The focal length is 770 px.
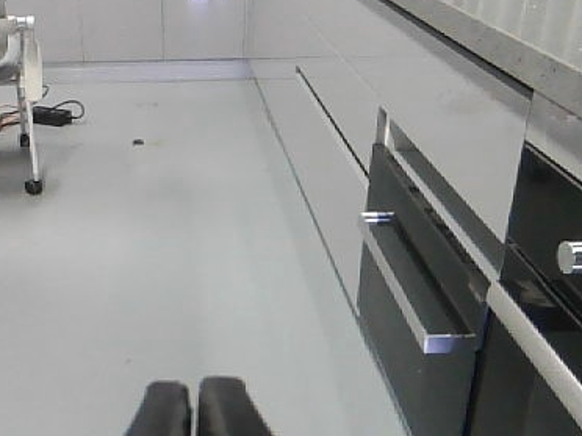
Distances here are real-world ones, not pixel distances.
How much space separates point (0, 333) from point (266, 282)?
69.0 centimetres

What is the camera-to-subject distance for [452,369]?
3.795 feet

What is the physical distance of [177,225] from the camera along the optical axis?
233.4cm

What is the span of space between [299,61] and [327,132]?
46.3 cm

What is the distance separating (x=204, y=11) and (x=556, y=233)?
3.204 metres

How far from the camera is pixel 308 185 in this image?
7.790ft

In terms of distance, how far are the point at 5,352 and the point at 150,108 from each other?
1.938 meters

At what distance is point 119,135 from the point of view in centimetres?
308.9

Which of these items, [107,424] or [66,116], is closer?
[107,424]

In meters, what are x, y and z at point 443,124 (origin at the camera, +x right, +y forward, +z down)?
(0.214, 1.147, -0.133)

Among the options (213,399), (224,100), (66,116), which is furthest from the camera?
(224,100)

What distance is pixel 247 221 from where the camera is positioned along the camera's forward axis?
2.381 meters

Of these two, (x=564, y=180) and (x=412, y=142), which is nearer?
(x=564, y=180)

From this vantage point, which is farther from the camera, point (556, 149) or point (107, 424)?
point (107, 424)

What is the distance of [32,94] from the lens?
2.449 m

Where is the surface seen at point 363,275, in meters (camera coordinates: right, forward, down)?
(0.152, 1.671, 0.123)

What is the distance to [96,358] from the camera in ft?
5.501

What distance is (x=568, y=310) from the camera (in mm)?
817

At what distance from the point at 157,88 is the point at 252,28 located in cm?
54.3

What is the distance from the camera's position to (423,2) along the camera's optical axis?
1149 mm

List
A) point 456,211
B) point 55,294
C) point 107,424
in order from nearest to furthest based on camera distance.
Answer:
point 456,211 → point 107,424 → point 55,294

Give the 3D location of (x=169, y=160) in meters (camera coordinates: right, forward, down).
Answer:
(-0.447, 2.838, -0.216)

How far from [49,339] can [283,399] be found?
1.865ft
